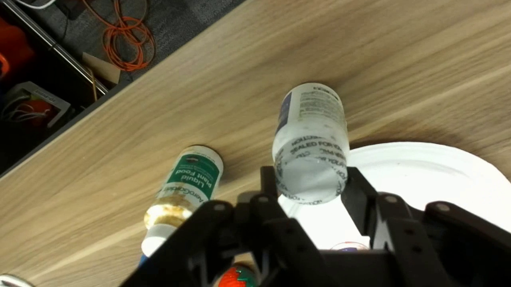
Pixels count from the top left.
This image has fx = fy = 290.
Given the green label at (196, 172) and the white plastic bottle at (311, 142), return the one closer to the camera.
The white plastic bottle.

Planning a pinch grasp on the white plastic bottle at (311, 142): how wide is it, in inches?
My estimate is 1.7 inches.

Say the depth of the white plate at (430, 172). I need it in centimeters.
It's roughly 24.5 centimeters from the lens.

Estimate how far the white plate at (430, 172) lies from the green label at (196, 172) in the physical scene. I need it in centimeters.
It comes to 19.3 centimeters.

